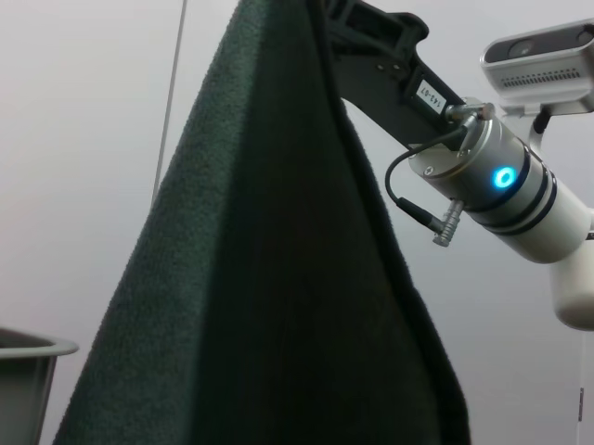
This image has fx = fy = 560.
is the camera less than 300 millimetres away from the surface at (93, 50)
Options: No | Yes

No

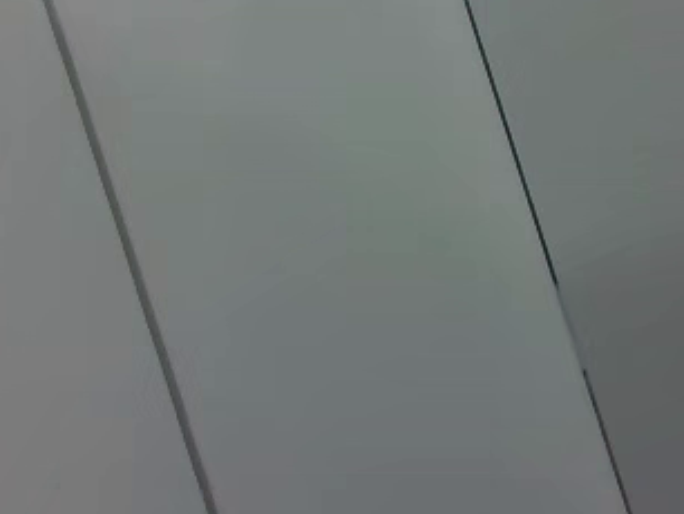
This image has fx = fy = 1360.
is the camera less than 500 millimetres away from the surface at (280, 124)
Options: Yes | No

No

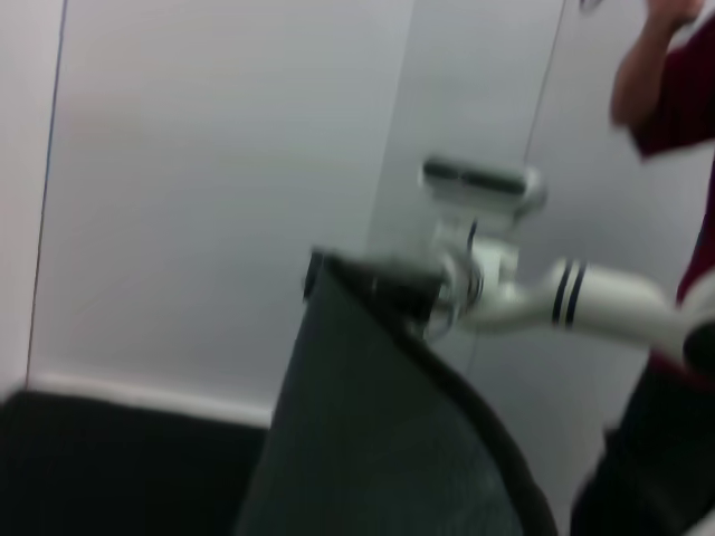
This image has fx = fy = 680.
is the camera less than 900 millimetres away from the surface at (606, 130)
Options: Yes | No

No

